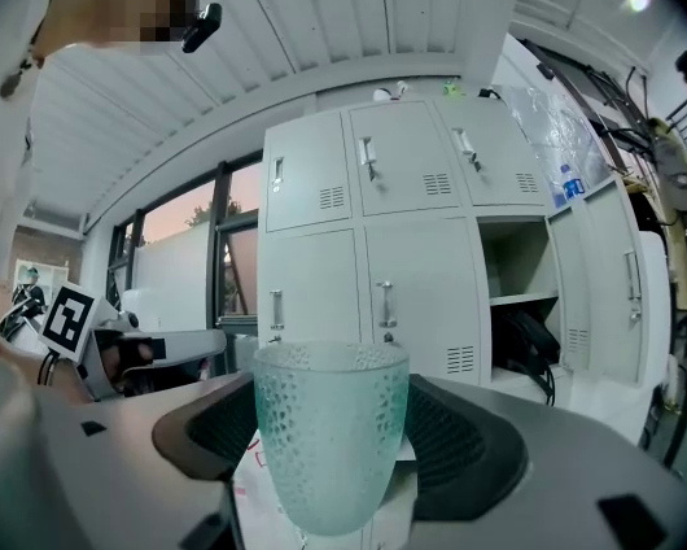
[INFO] the lockers at (412, 274) depth value: 456 millimeters
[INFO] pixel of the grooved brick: Can't see any grooved brick
[INFO] camera range to point (469, 348): 406 millimeters
